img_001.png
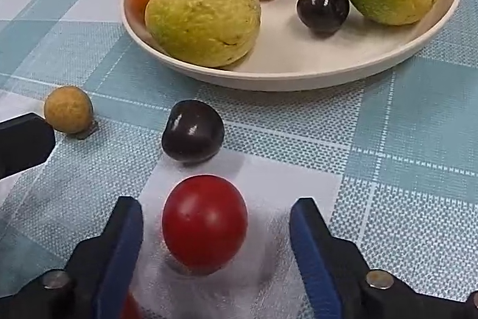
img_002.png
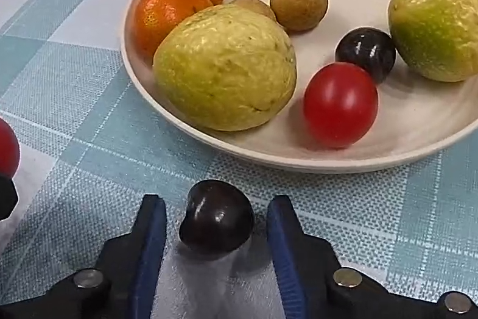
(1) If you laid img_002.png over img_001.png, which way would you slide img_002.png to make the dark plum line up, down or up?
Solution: up
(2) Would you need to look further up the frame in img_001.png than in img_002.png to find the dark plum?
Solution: yes
